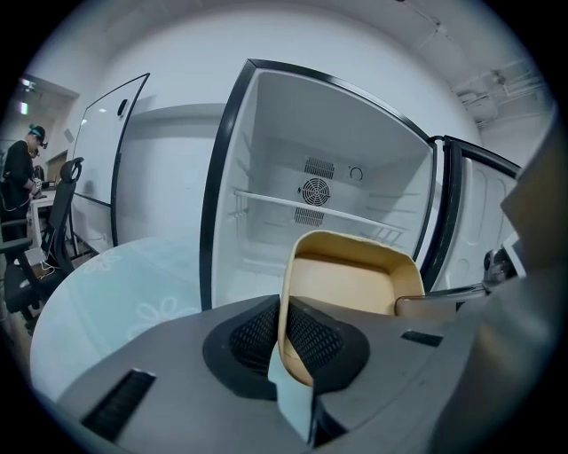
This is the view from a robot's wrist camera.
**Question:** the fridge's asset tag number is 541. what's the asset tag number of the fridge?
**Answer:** 541

**Question:** What's the depth of the container at (350, 279) in this frame (mm)? Leave out the unit.
**Answer:** 141

**Question:** the depth at the surface at (227, 161) (mm)? Leave out the unit.
**Answer:** 154

**Question:** What is the distance between the camera and the surface at (292, 218) (mm)? Leave out the unit.
**Answer:** 390

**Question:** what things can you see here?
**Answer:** open fridge, yellowish tray, gripper, round table, office chair, whiteboard, person

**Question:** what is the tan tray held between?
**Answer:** the gripper's dark finger pads

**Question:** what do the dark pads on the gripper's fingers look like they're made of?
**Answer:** they look like textured black rubber.

**Question:** Estimate the camera's range to the surface at (360, 264). Use mm. Leave out the unit.
**Answer:** 149

